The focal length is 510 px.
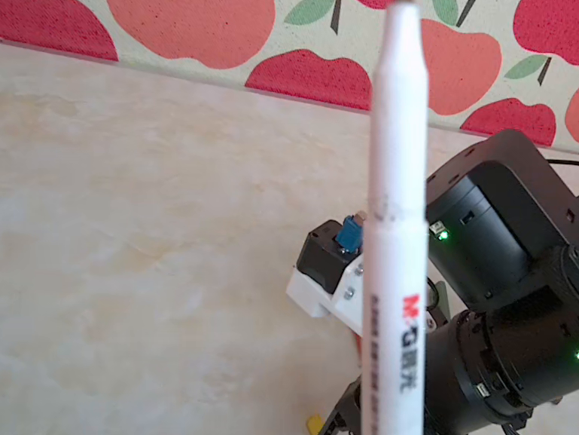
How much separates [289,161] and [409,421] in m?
0.519

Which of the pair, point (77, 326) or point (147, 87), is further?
point (147, 87)

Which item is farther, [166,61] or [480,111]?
[480,111]

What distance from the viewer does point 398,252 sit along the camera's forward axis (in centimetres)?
7.4

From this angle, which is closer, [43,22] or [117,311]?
[117,311]

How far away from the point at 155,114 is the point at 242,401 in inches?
12.75

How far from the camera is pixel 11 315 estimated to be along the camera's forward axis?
0.409 metres

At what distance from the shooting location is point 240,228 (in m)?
0.508

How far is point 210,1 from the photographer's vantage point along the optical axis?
62.2 centimetres

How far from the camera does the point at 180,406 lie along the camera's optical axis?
38.6 cm

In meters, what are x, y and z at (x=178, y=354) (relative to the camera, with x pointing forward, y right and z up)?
(0.412, -0.078, -0.097)

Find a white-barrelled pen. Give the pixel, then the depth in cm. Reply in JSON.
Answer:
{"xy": [395, 310], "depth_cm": 7.6}

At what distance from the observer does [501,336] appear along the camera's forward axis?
20.5cm

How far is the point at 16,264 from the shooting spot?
0.438 metres

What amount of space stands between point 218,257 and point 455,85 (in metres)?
0.453

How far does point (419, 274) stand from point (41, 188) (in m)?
0.475

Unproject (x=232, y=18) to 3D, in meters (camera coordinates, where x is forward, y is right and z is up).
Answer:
(0.636, -0.063, 0.227)

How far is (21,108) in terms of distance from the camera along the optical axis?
549mm
